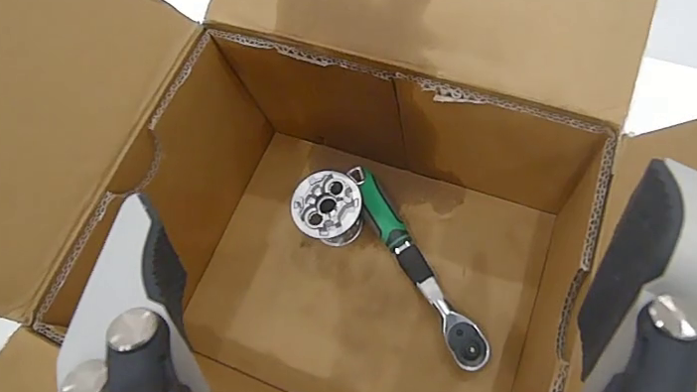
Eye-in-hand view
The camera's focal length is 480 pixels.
What would you say the width of the spool at (326, 208) is?
A: 2.3 inches
B: 1.1 inches
A
Find the distance between the spool at (326, 208) and the camera.
A: 15.7 inches
B: 29.5 inches
A
How far into the scene is the box at (458, 56), counting from the camera?
A: 22.9 inches
B: 12.2 inches
C: 6.5 inches
B
